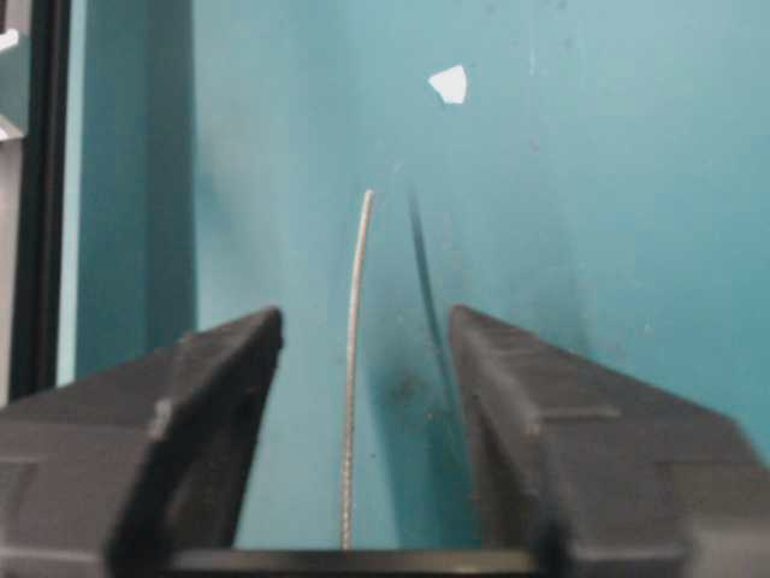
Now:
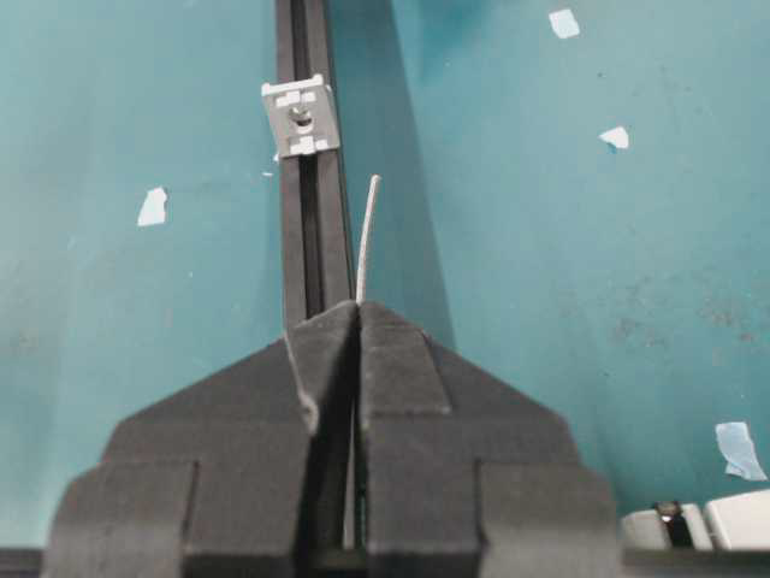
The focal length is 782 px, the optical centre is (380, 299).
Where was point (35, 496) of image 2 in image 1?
out of view
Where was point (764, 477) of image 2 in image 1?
out of view
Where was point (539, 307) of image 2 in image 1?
[308, 349]
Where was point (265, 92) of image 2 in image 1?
out of view
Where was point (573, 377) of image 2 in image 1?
[332, 455]
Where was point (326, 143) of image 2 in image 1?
[5, 133]
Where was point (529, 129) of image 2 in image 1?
[340, 59]
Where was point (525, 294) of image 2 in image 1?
[293, 328]
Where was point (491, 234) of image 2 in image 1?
[265, 230]
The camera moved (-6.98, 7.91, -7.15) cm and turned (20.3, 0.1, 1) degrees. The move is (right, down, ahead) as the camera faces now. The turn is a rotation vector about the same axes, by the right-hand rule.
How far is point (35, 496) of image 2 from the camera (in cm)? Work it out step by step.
In image 1: out of view, so can't triangulate
Depth ≈ 24.0 cm
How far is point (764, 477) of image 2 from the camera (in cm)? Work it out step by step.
In image 1: out of view, so can't triangulate
Depth ≈ 21.3 cm
